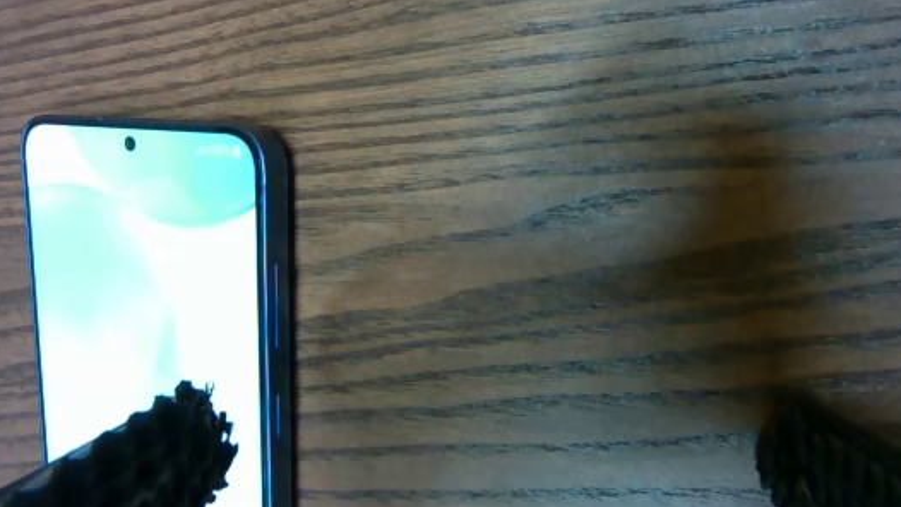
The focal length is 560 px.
**Say whether I should move up or down, in my camera's view, to point at the phone located at (158, 196).
Options: down | up**
up

**Compared with the jaws, is the phone located at (158, 196) on the left or the right?
Options: left | right**
left

**Along the approach direction, how far must the gripper still advance to reach the phone located at (158, 196)?
Options: 1.7 inches | 2.9 inches**
1.7 inches

